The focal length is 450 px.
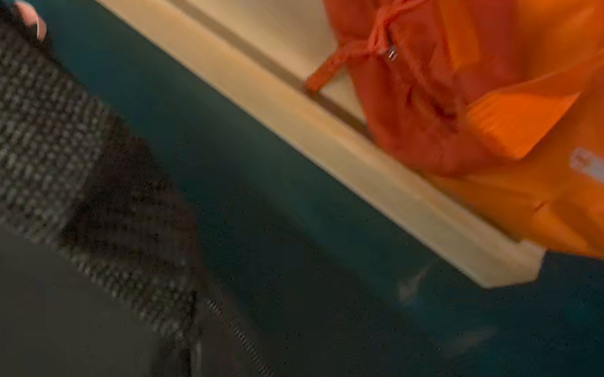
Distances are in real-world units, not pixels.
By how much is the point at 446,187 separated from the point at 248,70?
0.16 m

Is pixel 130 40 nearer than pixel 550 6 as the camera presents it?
No

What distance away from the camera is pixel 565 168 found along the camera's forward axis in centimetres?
27.0

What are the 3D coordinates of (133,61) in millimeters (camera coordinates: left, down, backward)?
(155, -108, -391)

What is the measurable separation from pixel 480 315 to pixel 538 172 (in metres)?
0.16

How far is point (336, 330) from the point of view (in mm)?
379

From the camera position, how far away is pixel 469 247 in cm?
37.9

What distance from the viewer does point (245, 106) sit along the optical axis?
0.40m

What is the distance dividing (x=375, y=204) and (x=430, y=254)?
52mm

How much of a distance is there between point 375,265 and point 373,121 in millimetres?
109

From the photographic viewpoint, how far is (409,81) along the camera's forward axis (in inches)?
13.29

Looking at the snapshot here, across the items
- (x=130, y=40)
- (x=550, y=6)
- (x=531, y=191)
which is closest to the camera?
(x=531, y=191)

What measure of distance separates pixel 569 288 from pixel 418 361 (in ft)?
0.43

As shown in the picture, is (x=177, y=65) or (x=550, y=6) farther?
(x=177, y=65)

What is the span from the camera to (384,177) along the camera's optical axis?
37.2cm

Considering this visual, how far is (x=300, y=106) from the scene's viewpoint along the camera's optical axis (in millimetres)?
371

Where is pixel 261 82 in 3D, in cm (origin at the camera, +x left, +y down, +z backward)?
(3.2, -8.0, -36.6)

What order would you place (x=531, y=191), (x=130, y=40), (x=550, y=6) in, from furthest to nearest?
1. (x=130, y=40)
2. (x=550, y=6)
3. (x=531, y=191)

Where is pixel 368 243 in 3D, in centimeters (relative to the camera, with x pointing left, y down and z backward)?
(-4.7, 3.6, -40.3)

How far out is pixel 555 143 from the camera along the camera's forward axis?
10.67 inches

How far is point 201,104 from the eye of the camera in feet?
1.31

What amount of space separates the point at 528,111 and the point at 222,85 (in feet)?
0.76
